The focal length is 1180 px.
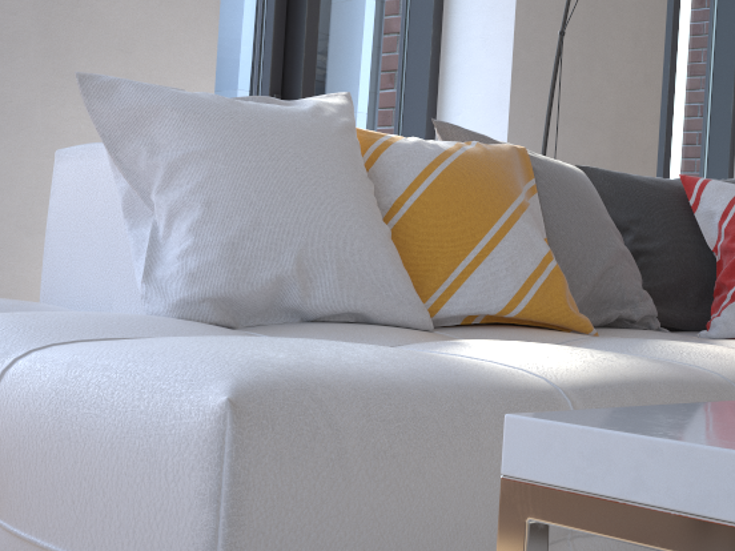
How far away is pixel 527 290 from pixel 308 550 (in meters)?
1.19

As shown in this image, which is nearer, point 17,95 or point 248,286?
point 248,286

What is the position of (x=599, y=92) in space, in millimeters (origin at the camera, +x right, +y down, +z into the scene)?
(897, -707, 4562)

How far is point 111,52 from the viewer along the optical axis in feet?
9.85

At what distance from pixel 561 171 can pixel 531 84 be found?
174 centimetres

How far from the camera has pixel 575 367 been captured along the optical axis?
4.79 ft

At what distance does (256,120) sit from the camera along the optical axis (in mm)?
1947

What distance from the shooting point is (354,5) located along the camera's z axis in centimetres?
426

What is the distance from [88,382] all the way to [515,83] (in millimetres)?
3237

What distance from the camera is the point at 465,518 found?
1.18 meters

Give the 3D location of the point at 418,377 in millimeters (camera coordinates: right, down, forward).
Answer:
(53, 105, 1215)

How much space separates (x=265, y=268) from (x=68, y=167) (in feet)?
1.76

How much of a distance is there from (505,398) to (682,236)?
1700 mm

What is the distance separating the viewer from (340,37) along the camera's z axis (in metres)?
4.21

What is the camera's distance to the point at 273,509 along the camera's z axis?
101 cm

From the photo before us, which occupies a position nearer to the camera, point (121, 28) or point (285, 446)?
point (285, 446)

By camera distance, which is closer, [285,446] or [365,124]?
[285,446]

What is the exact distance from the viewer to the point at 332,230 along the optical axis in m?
1.90

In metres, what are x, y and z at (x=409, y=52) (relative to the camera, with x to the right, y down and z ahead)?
(0.16, -0.84, 4.45)

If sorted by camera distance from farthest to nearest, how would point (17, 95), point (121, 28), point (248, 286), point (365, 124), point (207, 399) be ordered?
1. point (365, 124)
2. point (121, 28)
3. point (17, 95)
4. point (248, 286)
5. point (207, 399)

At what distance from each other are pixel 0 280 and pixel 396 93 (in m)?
2.01

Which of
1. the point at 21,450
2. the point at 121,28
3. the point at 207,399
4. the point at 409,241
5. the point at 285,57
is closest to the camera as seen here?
the point at 207,399

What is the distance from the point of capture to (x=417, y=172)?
2.19 metres
